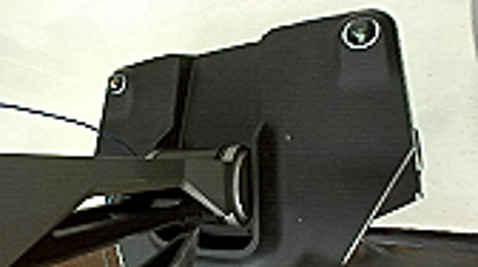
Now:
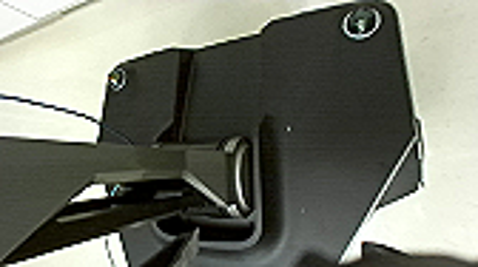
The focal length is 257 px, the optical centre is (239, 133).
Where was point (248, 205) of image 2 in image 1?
[246, 214]
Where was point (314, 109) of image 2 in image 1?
[313, 118]
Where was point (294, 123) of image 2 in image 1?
[293, 132]
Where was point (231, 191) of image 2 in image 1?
[229, 200]
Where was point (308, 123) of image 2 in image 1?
[307, 132]
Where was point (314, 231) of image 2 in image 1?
[312, 241]
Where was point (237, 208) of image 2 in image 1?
[234, 217]
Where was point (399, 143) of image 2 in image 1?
[398, 153]
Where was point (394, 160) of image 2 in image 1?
[392, 170]
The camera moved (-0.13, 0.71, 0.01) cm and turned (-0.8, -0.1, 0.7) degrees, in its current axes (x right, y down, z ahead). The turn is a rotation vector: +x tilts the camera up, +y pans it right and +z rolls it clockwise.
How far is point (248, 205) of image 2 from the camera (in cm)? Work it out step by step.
Same point in image 1: (246, 214)
Lens distortion: small
Corrected for the turn = (246, 214) rotated by (0.8, 0.1, -0.7) degrees = (247, 210)
Shift in y = 210 - 205 = 5 px, too small to triangulate
Depth ≈ 37.1 cm
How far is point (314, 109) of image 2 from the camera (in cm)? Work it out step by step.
Same point in image 1: (313, 118)
Lens distortion: small
Corrected for the turn = (313, 118) rotated by (0.8, 0.1, -0.7) degrees = (313, 113)
Shift in y = 113 - 109 = 4 px, too small to triangulate
Depth ≈ 41.6 cm
